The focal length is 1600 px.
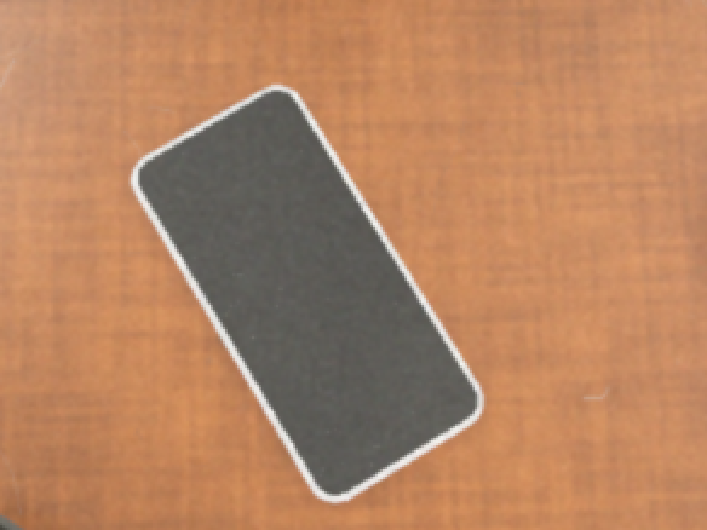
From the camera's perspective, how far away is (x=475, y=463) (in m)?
0.62

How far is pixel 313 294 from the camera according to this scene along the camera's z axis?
623 millimetres

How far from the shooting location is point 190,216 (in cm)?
62.8

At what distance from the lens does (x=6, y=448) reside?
0.62 m

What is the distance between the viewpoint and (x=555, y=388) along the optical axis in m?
0.63

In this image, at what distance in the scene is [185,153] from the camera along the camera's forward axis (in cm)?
63.2
